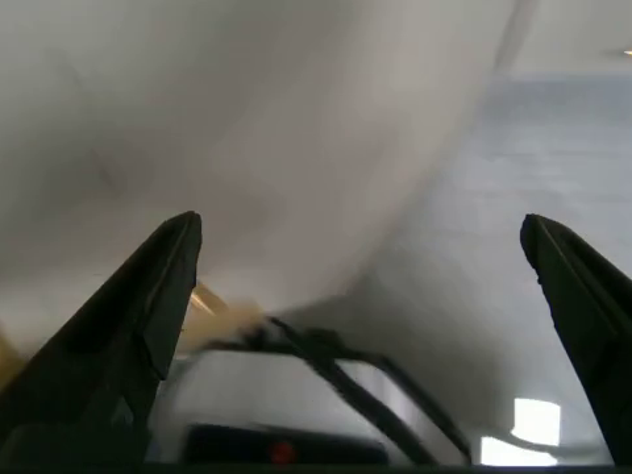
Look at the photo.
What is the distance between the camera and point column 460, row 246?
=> 73.9 centimetres
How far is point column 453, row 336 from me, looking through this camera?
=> 74.1 centimetres
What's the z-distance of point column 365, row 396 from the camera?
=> 53.3 centimetres
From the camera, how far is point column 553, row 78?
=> 52.5 centimetres
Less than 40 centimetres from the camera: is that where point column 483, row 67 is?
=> no
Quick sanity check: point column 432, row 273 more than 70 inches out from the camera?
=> no
